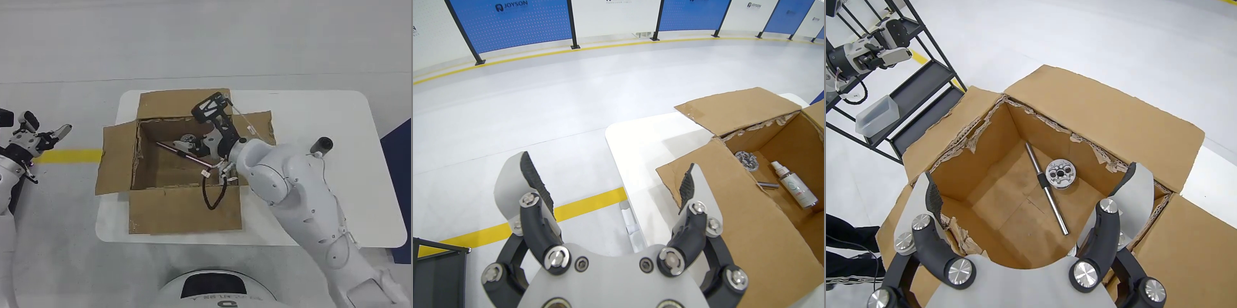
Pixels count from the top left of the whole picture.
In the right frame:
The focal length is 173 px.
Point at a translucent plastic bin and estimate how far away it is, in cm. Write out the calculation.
Location: (876, 115)
Edge pixels: (855, 131), (897, 104)
Size in the image = sqrt((897 - 855)**2 + (131 - 104)**2) = 50 px
Actual size ~ 29.6 cm
Distance from the camera = focal length * actual size / size in the image = 173 * 29.6 / 50 = 102.4 cm
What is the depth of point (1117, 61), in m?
1.35
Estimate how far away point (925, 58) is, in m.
1.95
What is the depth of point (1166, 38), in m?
1.33
